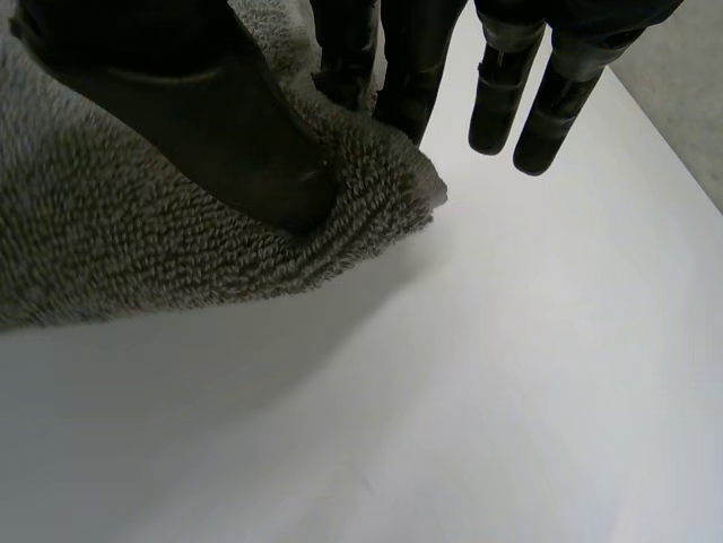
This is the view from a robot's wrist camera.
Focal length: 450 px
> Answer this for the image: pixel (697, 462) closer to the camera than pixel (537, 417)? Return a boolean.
false
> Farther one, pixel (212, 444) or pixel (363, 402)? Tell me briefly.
pixel (363, 402)
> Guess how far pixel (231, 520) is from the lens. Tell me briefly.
Its depth is about 15.3 cm.
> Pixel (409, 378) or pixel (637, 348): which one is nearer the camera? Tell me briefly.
It looks like pixel (409, 378) is nearer.
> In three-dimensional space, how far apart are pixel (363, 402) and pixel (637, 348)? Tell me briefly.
They're about 24.7 cm apart.
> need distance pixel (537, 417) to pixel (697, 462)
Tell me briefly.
Looks like 16.9 cm.
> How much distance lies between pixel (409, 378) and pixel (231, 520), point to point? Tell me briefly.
About 9.8 cm.
